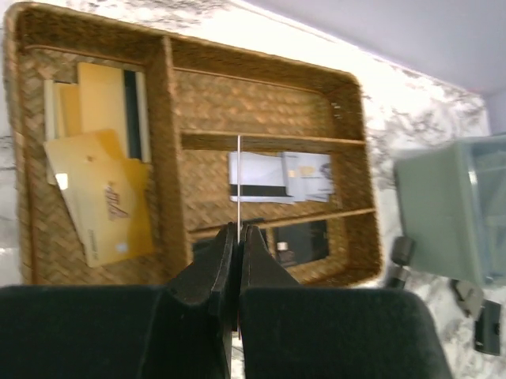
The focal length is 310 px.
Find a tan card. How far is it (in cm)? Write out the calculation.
Pixel: (111, 193)
Opposite edges: (105, 161), (126, 259)
Apparent span = √((126 - 105)² + (259 - 161)²) = 100 px
True span ≈ 8.4 cm
Distance from the camera = focal length · true span / apparent span = 310 · 8.4 / 100 = 26.0 cm
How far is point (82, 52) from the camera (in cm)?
25.2
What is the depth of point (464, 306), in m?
0.593
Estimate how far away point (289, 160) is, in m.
0.378
